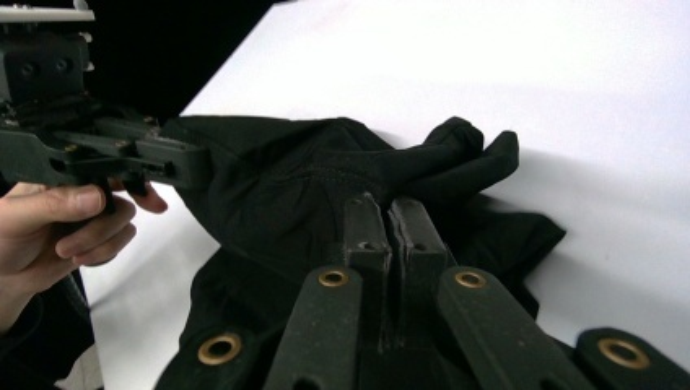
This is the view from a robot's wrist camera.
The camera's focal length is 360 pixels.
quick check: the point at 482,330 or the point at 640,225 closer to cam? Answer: the point at 482,330
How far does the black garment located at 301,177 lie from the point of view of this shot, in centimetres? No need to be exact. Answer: ~17 cm
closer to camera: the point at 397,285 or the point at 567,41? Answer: the point at 397,285
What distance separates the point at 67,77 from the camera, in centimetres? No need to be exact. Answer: ~21 cm
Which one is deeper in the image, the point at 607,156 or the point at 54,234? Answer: the point at 54,234
